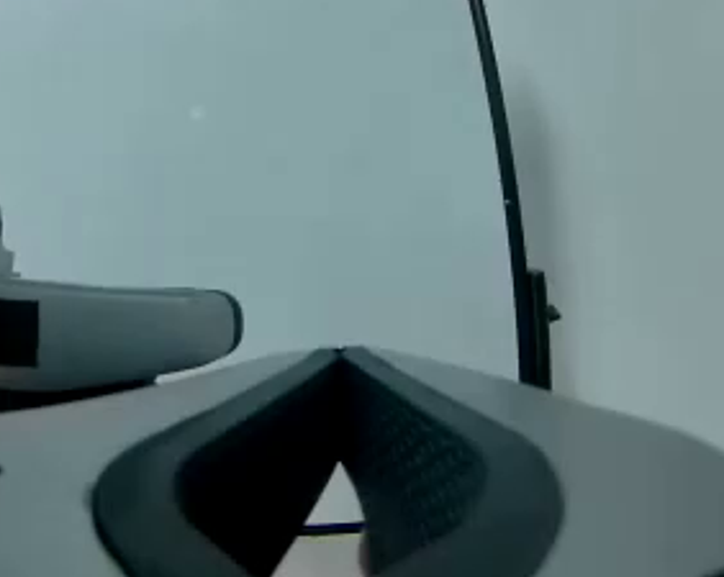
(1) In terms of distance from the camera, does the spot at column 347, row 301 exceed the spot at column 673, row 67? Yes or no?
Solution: No
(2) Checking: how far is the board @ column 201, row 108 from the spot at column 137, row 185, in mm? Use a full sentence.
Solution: Going straight from the board @ column 201, row 108 to the spot at column 137, row 185 covers 130 millimetres.
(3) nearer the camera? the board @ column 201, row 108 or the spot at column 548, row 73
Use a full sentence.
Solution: In the comparison between the board @ column 201, row 108 and the spot at column 548, row 73, the closer to the camera is the board @ column 201, row 108.
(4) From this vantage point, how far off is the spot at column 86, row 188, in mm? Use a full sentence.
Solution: From the viewpoint of this photo, the spot at column 86, row 188 is 432 millimetres away.
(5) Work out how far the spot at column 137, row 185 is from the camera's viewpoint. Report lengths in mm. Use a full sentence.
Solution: From where the picture was taken, the spot at column 137, row 185 is about 433 millimetres away.
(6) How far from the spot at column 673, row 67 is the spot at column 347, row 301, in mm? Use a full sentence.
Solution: The segment joining the spot at column 347, row 301 and the spot at column 673, row 67 has a length of 757 millimetres.
